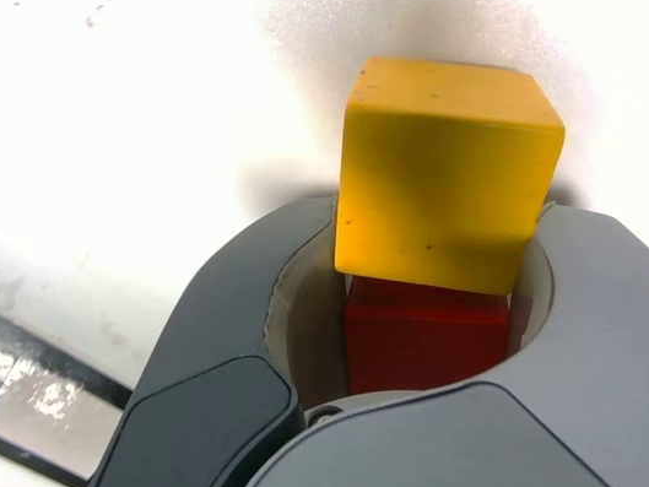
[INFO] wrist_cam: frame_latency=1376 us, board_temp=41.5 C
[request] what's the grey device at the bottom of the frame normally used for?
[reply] gripping and holding objects
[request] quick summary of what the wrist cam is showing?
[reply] A yellow block and a red block sit between the grey parts of a gripper, over a bright white surface.
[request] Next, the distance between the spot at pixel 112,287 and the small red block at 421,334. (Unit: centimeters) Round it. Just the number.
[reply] 13
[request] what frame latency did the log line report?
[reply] The log line reports a frame latency of 1376 us.
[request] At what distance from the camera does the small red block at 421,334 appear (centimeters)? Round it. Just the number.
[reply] 11
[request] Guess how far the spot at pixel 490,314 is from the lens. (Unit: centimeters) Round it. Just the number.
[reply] 11
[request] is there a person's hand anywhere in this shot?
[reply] No, there's no hand in view.
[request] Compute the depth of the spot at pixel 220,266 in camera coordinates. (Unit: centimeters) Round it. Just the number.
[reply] 10
